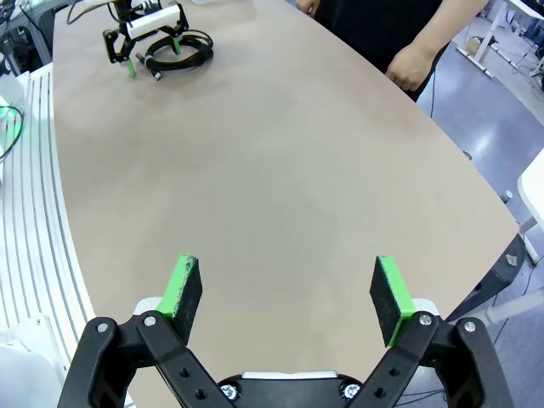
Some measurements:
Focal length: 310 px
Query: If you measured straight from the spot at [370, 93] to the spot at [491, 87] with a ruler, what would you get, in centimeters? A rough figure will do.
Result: approximately 278 cm
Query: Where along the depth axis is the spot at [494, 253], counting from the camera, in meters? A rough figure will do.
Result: approximately 0.37 m
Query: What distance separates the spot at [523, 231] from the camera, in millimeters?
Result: approximately 1375 mm
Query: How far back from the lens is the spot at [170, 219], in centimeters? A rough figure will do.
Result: approximately 36 cm
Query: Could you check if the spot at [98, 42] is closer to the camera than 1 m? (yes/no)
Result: yes
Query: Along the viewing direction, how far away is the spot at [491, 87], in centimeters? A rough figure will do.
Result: approximately 226 cm
